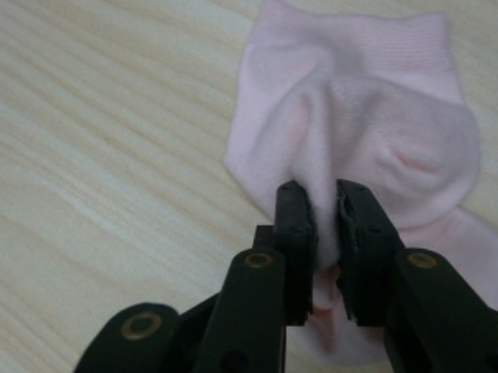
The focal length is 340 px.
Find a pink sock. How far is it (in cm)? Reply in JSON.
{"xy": [354, 114], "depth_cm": 9.2}
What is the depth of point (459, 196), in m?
0.093
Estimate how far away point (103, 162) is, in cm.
12.8
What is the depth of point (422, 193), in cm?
9.2
